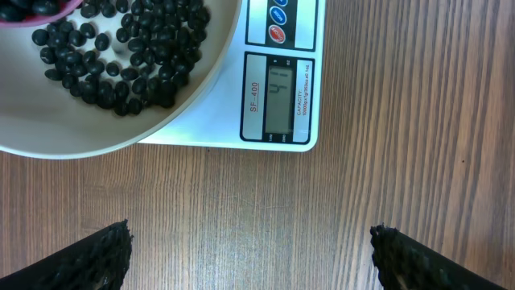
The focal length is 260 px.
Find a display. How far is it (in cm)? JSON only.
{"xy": [278, 122], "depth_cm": 20.3}
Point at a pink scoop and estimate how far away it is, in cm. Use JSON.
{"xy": [36, 20], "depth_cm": 16.9}
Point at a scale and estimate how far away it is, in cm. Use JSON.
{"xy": [256, 113], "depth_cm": 20.0}
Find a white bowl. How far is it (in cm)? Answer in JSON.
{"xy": [54, 127], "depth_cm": 15.0}
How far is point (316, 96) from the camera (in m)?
0.206
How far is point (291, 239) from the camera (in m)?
0.225
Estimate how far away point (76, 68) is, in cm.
17.2
